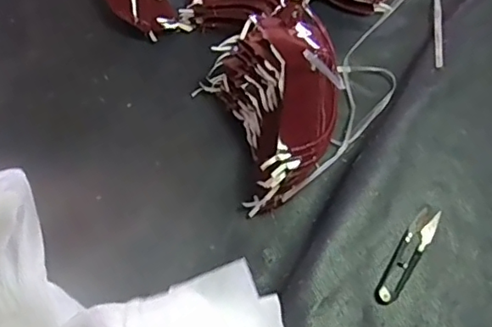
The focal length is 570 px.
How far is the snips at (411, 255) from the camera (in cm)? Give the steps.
Edge pixels: (434, 210), (377, 303)
True size ≈ 10.1 cm
Size in pixels = √((434 − 377)² + (303 − 210)²) = 109 px
Distance from the camera = focal length × true size / size in pixels = 570 × 10.1 / 109 = 52.8 cm
